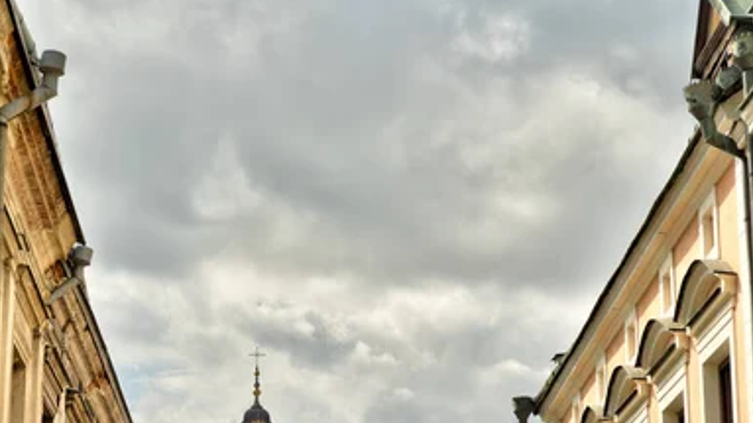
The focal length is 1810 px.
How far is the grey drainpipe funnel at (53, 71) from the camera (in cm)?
1468.0
